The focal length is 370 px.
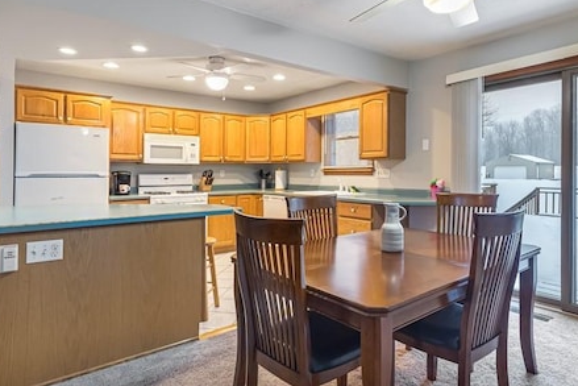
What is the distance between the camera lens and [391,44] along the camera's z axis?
142 inches

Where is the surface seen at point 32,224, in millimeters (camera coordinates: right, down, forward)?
(-1277, 154, 1998)

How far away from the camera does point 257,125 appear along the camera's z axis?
5.99 m

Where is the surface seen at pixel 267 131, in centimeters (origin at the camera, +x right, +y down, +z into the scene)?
(-31, -99, 595)

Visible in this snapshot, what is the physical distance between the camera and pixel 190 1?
2.73 meters

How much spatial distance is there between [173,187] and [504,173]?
436cm

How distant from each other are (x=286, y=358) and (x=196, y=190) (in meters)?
4.72

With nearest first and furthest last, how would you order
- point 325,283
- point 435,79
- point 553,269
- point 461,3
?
point 325,283 → point 461,3 → point 553,269 → point 435,79

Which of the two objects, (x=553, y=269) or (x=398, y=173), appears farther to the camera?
(x=398, y=173)

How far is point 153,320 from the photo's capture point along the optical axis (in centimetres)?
251

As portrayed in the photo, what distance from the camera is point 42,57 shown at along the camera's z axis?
3278 mm

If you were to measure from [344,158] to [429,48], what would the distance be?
1.88 metres

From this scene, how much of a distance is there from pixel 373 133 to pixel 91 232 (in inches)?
121

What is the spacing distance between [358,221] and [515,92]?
2035mm

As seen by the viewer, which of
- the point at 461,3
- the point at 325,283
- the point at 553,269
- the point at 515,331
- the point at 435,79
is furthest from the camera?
the point at 435,79

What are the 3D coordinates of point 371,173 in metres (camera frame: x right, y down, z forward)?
(1.07, -0.26, 4.67)

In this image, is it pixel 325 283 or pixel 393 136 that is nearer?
pixel 325 283

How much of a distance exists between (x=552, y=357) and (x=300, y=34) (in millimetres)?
3105

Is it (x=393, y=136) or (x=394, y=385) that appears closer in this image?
(x=394, y=385)

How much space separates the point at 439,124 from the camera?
12.8 feet

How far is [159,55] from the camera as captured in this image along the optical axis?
3.17 metres

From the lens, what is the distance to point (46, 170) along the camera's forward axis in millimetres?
3770

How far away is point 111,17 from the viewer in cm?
245
